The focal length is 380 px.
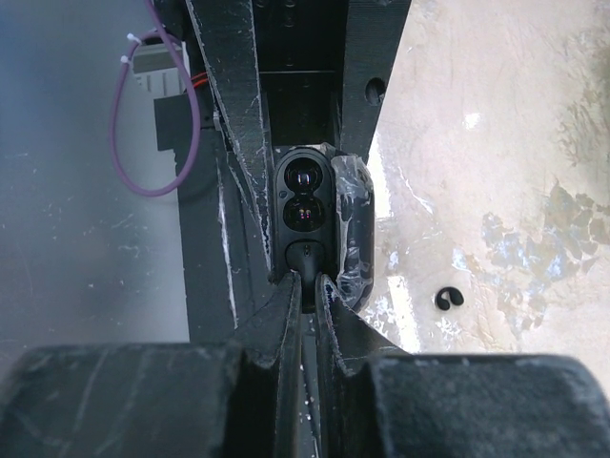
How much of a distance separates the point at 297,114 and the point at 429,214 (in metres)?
0.27

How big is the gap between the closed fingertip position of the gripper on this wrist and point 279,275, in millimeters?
13

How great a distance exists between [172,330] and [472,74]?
44.5cm

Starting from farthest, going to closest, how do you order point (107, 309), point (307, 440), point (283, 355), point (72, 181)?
point (72, 181), point (107, 309), point (307, 440), point (283, 355)

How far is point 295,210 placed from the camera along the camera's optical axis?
0.15 metres

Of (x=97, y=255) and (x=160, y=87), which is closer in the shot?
(x=97, y=255)

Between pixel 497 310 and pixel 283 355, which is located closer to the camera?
pixel 283 355

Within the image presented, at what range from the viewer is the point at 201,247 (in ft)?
1.32

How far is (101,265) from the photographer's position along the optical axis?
0.40m

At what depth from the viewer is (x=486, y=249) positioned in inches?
15.70

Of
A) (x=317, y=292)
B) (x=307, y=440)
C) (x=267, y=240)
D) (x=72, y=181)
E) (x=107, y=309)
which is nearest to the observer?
(x=317, y=292)

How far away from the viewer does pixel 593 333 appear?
0.38m

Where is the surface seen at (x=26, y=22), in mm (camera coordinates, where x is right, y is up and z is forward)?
(-359, 266, 465)

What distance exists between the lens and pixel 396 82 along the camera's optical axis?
17.36 inches

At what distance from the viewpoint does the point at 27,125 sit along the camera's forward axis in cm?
43.7

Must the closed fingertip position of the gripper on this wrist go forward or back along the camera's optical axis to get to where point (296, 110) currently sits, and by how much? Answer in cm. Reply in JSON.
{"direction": "forward", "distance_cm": 2.8}

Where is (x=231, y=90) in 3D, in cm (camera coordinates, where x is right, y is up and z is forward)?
(-2.9, 5.2, 13.5)

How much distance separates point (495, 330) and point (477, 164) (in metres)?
0.18

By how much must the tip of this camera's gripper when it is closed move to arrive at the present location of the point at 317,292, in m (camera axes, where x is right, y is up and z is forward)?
(0.003, 0.000, -0.031)

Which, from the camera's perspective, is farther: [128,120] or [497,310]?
[128,120]

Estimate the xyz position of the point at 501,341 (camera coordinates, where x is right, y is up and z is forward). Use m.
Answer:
(0.193, -0.109, 0.380)

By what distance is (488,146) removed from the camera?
0.42 metres

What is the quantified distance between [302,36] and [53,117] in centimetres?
42.5

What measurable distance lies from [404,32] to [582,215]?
293 mm

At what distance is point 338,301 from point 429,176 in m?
0.34

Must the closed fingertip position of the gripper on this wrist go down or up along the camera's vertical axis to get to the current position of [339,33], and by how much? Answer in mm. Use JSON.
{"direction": "up", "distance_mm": 92}

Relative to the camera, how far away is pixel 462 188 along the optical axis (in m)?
0.41
